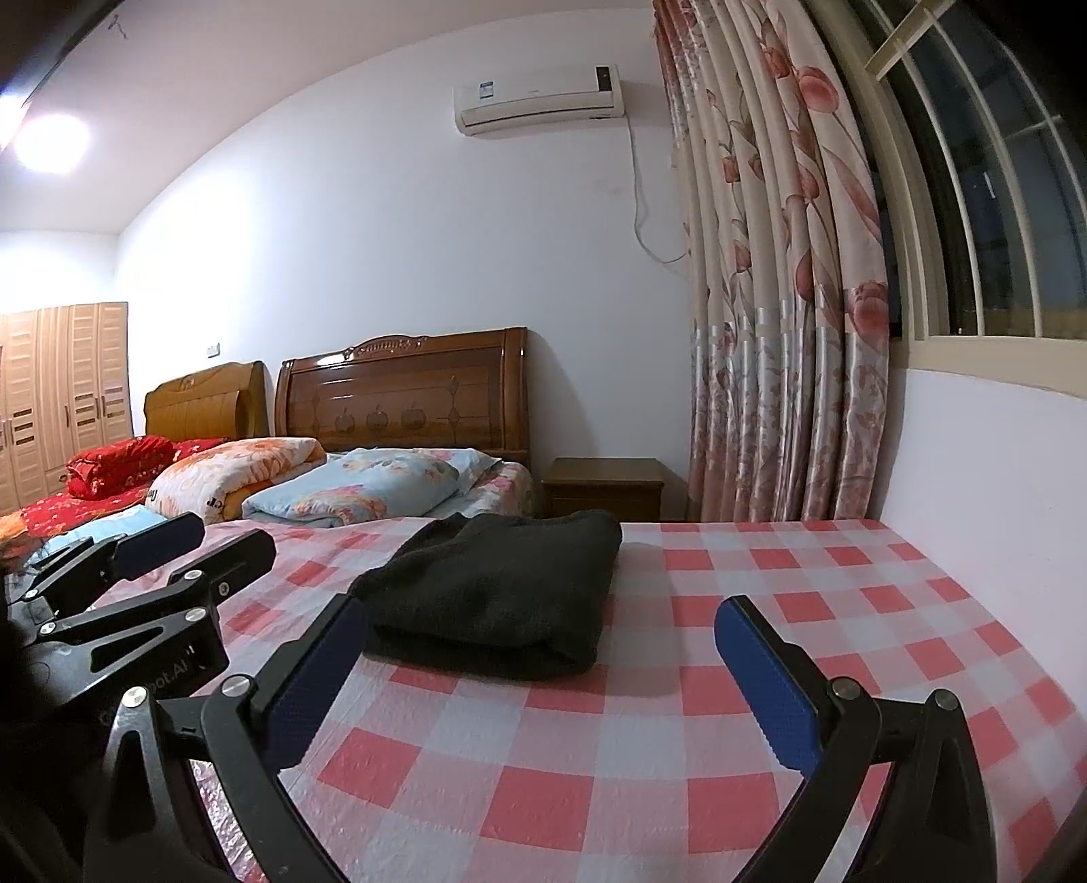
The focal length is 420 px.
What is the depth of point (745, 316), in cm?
95.6
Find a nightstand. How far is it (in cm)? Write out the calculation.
Location: (624, 485)
Edge pixels: (543, 488), (661, 490)
Size in the image = √((661 - 543)² + (490 - 488)²) = 118 px
True size ≈ 46.1 cm
Distance = focal length × true size / size in the image = 420 × 46.1 / 118 = 164.1 cm
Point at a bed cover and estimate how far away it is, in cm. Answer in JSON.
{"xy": [636, 771], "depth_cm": 20.4}
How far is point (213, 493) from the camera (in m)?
1.008
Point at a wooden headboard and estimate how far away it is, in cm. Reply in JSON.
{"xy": [454, 390], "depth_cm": 190.7}
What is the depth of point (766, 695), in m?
0.077
